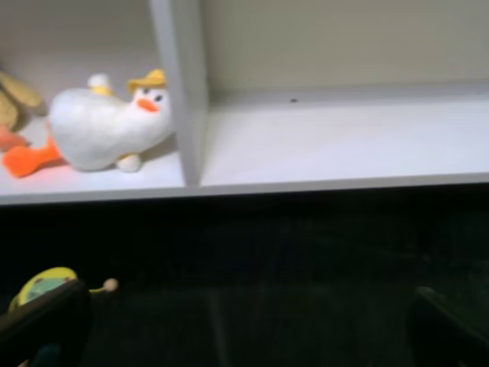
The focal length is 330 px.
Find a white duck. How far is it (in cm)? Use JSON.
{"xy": [106, 128], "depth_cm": 29.0}
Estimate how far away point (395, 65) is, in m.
0.436
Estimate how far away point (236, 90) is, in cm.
44.5
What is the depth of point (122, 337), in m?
0.296
